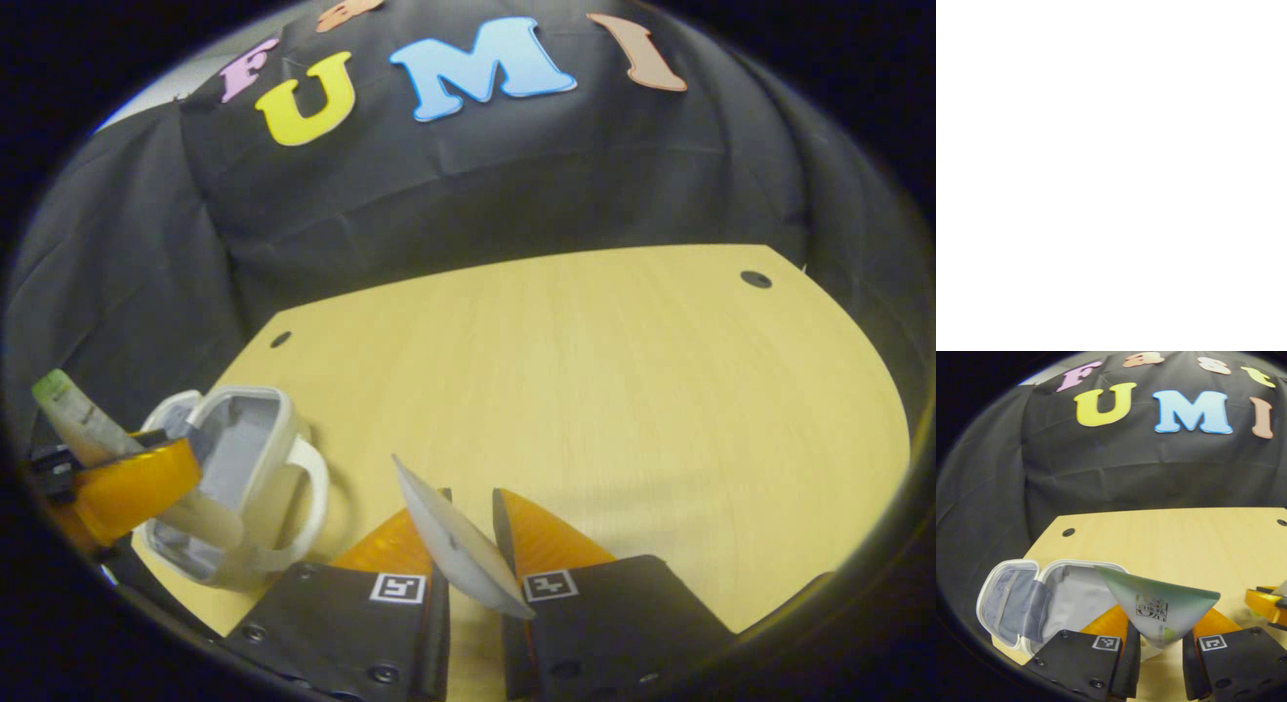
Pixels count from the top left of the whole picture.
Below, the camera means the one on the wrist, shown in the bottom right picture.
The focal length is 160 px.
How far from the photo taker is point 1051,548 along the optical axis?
0.583 m

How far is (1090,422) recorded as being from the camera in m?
0.726

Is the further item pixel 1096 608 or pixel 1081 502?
pixel 1081 502

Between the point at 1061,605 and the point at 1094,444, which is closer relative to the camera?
the point at 1061,605

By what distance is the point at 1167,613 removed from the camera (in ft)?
0.216

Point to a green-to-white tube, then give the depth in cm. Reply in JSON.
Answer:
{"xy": [1156, 607], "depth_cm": 6.9}

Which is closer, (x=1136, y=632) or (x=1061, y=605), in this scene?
(x=1136, y=632)

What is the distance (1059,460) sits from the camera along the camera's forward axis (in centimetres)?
89.5

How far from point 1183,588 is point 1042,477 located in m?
1.151

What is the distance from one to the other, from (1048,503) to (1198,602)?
1151mm

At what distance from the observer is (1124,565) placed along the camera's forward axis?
425 mm

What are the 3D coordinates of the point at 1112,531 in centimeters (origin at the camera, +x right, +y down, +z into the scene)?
(0.4, 2.2, 58.5)

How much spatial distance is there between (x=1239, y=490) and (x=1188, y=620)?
0.918 meters

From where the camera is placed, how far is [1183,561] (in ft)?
1.240

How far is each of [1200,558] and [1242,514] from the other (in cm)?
36.7

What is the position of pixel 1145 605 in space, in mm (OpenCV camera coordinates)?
(15, 48, 72)

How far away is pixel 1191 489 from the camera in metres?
0.732

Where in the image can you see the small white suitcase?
(1029,599)

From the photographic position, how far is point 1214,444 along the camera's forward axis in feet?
1.854
